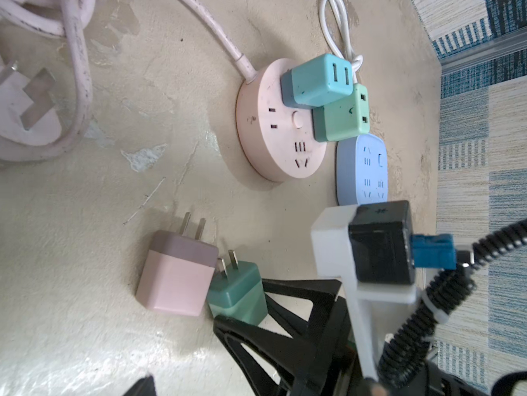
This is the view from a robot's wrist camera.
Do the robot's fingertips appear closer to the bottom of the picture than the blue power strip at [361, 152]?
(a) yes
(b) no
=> a
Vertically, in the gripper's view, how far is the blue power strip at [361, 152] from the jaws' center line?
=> up: 6 millimeters
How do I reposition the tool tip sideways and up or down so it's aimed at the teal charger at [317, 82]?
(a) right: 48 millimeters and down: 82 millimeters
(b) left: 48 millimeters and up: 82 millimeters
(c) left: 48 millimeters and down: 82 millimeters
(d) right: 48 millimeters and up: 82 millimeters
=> d
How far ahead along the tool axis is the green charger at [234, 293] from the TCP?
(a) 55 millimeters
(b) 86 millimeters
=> b
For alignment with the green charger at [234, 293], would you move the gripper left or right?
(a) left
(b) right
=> a
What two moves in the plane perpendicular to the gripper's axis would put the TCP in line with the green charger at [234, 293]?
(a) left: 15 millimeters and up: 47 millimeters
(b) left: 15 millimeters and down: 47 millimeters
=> b
